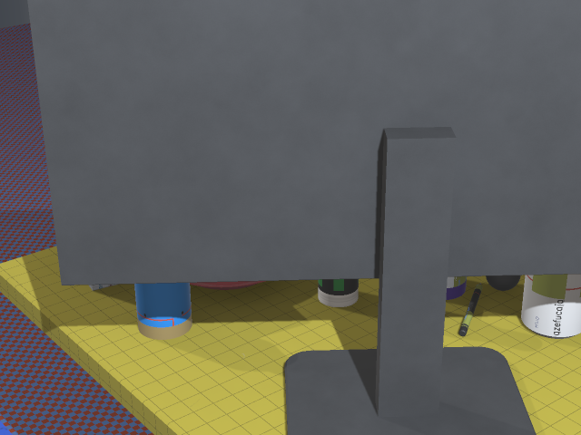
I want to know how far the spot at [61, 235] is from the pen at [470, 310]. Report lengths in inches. Roughly 18.1 in
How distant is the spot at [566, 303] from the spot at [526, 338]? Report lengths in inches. Roughly 2.3 in
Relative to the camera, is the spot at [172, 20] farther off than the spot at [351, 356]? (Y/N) N
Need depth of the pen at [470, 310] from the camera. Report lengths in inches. Roughly 43.9 in
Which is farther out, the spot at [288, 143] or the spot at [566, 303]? The spot at [566, 303]
